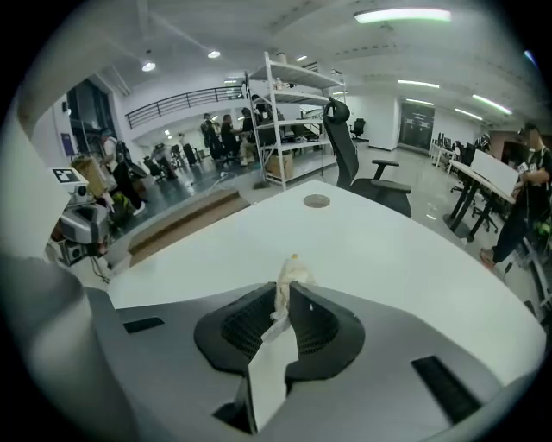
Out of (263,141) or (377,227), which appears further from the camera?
(263,141)

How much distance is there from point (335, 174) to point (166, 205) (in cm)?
320.6

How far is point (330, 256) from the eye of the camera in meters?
0.166

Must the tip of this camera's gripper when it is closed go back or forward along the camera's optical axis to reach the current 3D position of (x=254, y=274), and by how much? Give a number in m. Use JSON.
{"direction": "forward", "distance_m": 0.054}

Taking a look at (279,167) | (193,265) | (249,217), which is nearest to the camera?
(193,265)

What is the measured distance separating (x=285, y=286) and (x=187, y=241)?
8.91 inches

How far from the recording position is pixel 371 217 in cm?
21.5

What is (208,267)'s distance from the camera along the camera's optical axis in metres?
0.175

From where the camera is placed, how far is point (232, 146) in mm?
2949

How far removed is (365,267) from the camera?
0.475 ft

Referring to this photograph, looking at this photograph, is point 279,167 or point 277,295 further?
point 279,167

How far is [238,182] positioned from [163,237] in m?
1.451

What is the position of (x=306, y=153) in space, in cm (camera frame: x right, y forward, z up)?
(67.0, 336.7, 185.2)

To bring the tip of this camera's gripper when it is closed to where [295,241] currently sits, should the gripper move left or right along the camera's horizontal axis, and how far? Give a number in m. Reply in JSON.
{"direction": "right", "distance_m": 0.027}

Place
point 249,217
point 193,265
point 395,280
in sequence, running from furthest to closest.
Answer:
point 249,217 → point 193,265 → point 395,280

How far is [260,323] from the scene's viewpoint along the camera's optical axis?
0.260 feet

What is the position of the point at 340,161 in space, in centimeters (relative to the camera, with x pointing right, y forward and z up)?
(37.2, 76.1, 38.0)

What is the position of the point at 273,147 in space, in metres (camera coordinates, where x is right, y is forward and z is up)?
(-0.128, 1.786, 1.077)

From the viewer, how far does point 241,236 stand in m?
0.220

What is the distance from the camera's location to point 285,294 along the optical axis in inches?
4.05

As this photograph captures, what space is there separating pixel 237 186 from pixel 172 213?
3.729 ft

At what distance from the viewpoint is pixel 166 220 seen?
1454 mm

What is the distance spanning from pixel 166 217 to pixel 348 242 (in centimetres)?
219.8

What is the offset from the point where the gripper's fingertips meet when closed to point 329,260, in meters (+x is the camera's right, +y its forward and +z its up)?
(0.068, 0.056, 0.000)

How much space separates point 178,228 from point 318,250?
1922 millimetres

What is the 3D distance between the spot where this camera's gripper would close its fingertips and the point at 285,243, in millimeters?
93

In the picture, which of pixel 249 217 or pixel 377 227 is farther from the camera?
pixel 249 217
